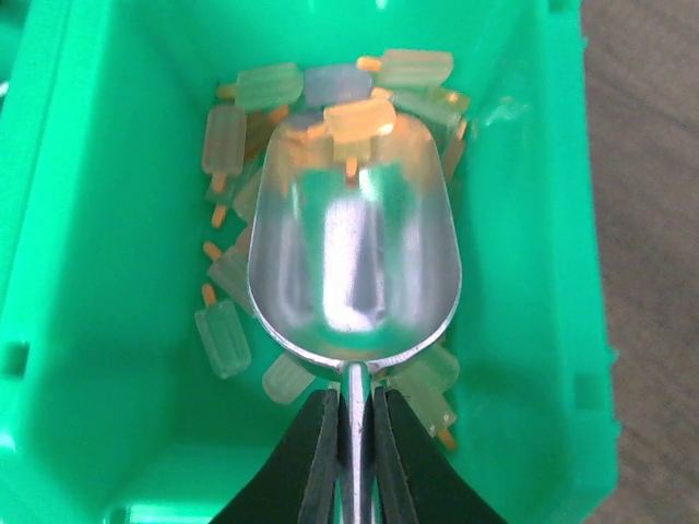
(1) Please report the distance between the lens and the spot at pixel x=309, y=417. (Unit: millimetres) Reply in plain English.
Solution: The estimated depth of the spot at pixel x=309, y=417 from the camera is 76 millimetres.
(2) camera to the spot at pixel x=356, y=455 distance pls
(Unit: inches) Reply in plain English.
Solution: The camera sees the spot at pixel x=356, y=455 at a depth of 3.3 inches.
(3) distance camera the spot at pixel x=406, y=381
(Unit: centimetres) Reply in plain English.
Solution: The spot at pixel x=406, y=381 has a depth from the camera of 14.6 centimetres.
